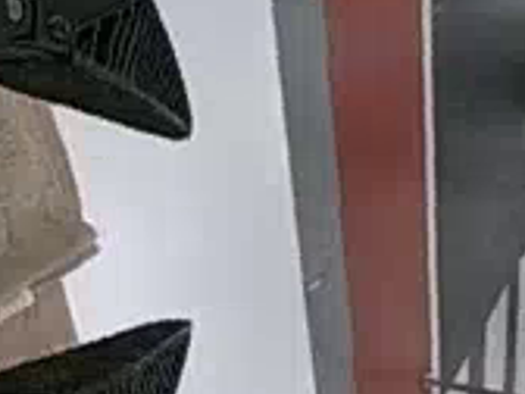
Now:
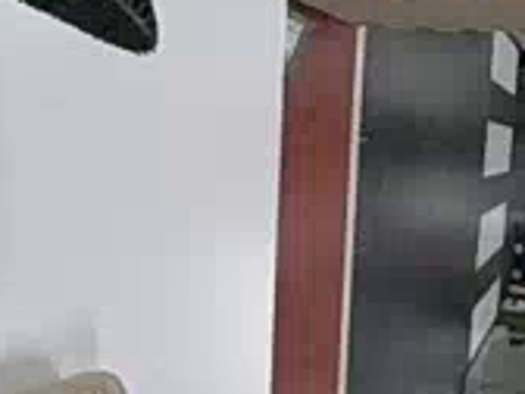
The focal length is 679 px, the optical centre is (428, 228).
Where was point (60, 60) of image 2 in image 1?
out of view
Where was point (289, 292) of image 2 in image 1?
[364, 55]
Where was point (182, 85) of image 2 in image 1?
out of view
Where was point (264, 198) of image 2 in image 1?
out of view
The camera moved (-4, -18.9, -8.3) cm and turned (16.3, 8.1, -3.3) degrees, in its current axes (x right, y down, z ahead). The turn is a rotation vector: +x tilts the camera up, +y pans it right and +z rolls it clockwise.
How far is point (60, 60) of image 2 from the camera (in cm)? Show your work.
In image 1: out of view, so can't triangulate
Depth ≈ 30.1 cm
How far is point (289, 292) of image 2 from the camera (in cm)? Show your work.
In image 1: (364, 55)
Lens distortion: small
Without the rotation = (364, 55) rotated by (-16.3, -8.1, 3.3) degrees = (273, 244)
Parallax in y = 244 - 292 = -48 px
Pixels from centre = 244 - 228 = 16 px
Depth = (focal length × move down - pixels from centre × move ahead) / parallax = (679 × (-18.9) - 16 × (-8.3)) / (-48) = (-12833.1 - (-132.8)) / (-48) = -12700.3 / (-48) = 264.6 cm
